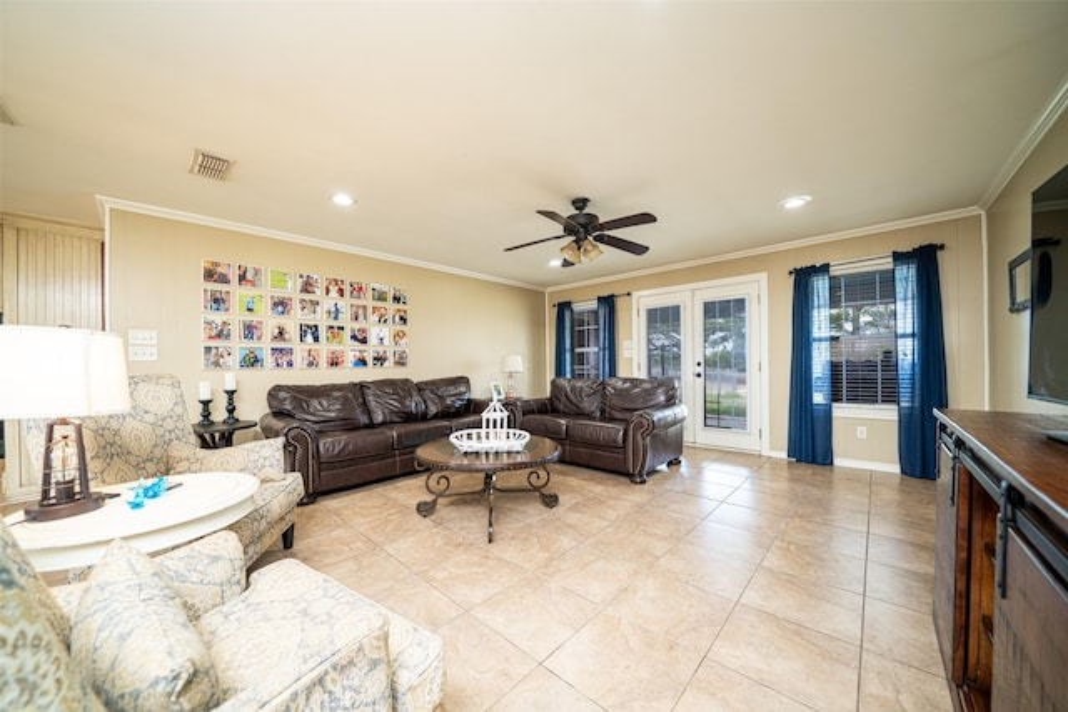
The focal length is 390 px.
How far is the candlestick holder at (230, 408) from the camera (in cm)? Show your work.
Edges: (230, 389), (230, 424)
Physical size ≈ 31.0 cm
Apparent size = 424 - 389 = 35 px
Depth = focal length * physical size / apparent size = 390 * 31.0 / 35 = 345.4 cm
